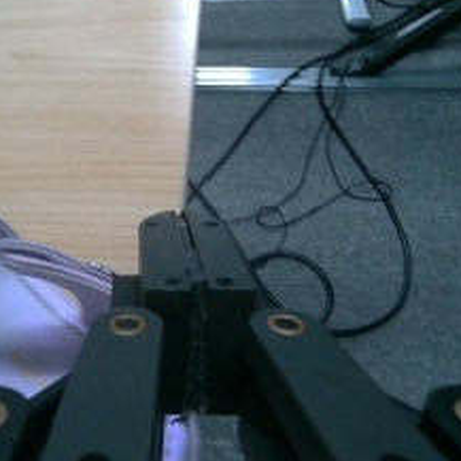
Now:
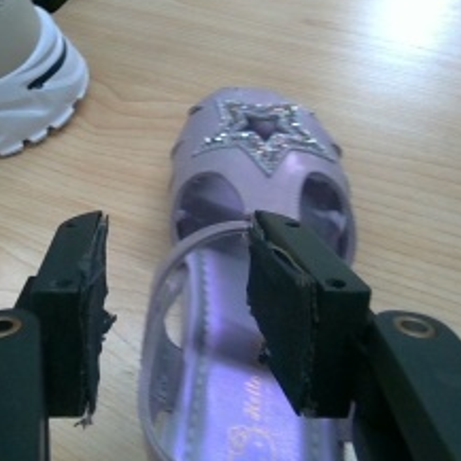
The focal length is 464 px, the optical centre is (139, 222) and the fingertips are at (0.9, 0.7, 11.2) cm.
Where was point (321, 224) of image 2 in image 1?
out of view
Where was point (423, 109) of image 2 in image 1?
[111, 115]
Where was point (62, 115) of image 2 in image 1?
out of view
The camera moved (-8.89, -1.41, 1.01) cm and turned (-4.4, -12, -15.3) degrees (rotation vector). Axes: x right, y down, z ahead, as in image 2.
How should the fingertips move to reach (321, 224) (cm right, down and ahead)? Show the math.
In image 1: out of view, so can't triangulate
Depth by eye ≈ 15.9 cm
Right of the camera = (x - centre x) * depth / focal length = (321 - 139) * 15.9 / 464 = 6.2 cm
Down from the camera = (y - centre y) * depth / focal length = (224 - 222) * 15.9 / 464 = 0.1 cm
Offset = (right, down, depth) - fingertips = (6.2, 0.1, 15.9) - (0.9, 0.7, 11.2) = (5.3, -0.6, 4.7) cm
Between the fingers? no
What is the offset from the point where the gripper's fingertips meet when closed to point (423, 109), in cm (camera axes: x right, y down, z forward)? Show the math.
In image 1: (111, 115)
Lens distortion: small
Corrected for the turn = (111, 115) rotated by (4.4, 12, 15.3) degrees = (244, 84)
Parallax in x = 244 - 423 = -179 px
Pixels from centre = 244 - 139 = 105 px
Depth = (focal length * move right - pixels from centre * move ahead) / parallax = (464 * (-8.89) - 105 * 1.01) / (-179) = (-4124.96 - 106.05) / (-179) = -4231.01 / (-179) = 23.6 cm
Right of the camera ≈ 14.7 cm
Down from the camera ≈ -5.8 cm
Offset = (right, down, depth) - fingertips = (14.7, -5.8, 23.6) - (0.9, 0.7, 11.2) = (13.8, -6.5, 12.4) cm
Between the fingers? no
